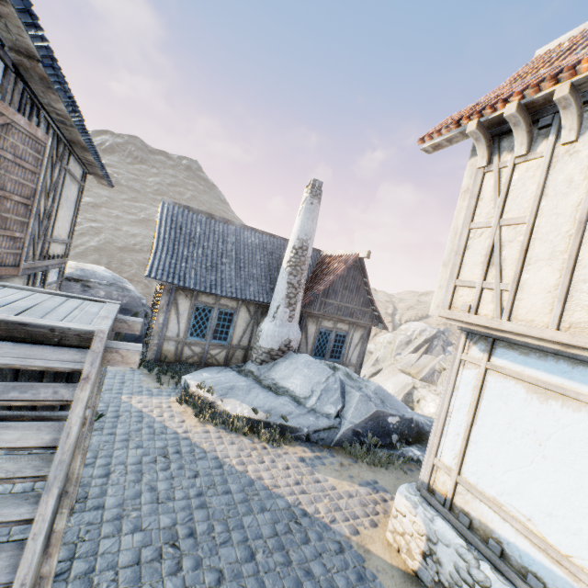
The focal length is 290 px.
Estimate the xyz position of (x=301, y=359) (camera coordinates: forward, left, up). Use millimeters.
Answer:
(10461, -278, -2337)

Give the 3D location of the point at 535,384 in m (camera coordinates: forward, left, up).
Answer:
(3.86, -3.16, -1.19)

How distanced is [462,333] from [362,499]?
3994 mm

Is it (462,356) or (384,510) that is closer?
(462,356)

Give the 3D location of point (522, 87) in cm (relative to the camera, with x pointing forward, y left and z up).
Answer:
(382, -297, 268)

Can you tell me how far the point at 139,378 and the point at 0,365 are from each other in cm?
775

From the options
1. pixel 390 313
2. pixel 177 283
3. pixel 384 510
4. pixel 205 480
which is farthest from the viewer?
pixel 390 313

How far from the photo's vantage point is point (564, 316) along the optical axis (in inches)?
129

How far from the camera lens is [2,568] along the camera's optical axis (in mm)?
1597

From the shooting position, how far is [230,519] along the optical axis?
477 cm

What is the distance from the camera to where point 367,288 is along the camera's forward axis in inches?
514

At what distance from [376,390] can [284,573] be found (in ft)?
18.9

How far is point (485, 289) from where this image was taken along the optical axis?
4.16 meters

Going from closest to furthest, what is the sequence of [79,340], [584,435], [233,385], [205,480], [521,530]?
1. [79,340]
2. [584,435]
3. [521,530]
4. [205,480]
5. [233,385]

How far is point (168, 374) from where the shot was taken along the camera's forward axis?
10.0m

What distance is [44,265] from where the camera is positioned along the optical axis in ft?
23.1

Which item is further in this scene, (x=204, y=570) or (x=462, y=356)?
(x=462, y=356)

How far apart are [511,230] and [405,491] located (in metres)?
4.55

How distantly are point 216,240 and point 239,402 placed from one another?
21.7 ft

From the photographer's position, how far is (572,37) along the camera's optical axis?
18.6 feet

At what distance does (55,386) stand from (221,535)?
3.70 m

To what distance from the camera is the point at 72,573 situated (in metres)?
3.47

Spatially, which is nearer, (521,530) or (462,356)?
(521,530)
